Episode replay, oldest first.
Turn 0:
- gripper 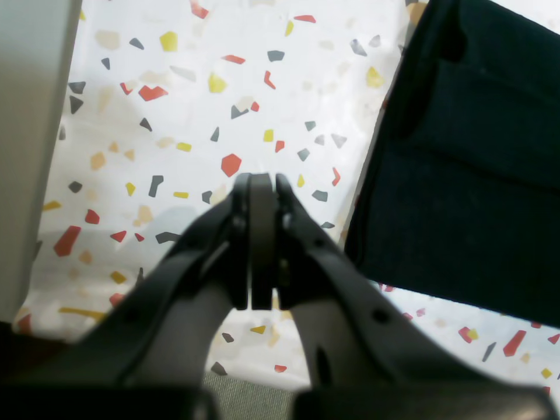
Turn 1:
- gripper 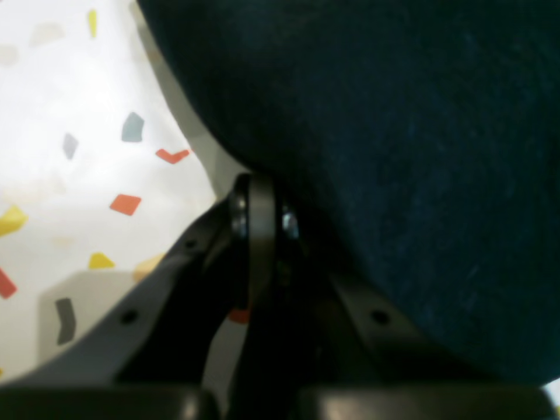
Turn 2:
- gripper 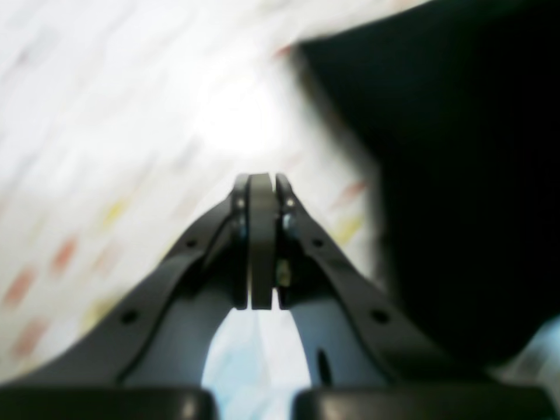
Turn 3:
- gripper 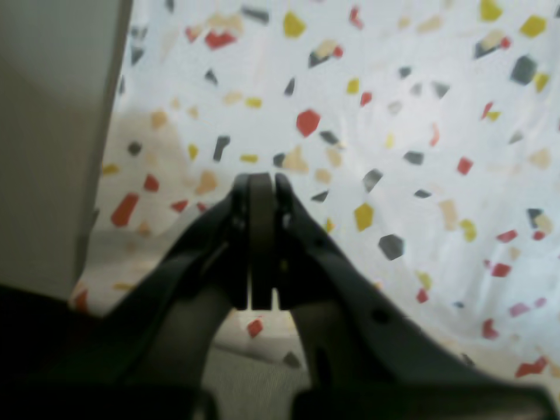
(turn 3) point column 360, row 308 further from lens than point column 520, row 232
no

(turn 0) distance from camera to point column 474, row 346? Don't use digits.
twenty-three centimetres

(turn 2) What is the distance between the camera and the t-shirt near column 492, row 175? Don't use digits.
eighteen centimetres

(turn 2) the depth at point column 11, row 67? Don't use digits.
thirteen centimetres

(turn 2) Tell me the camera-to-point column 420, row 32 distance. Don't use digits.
eighteen centimetres

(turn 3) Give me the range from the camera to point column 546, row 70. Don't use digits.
seventeen centimetres

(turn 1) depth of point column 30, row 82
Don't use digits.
nine centimetres

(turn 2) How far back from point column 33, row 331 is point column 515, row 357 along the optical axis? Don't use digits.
five centimetres

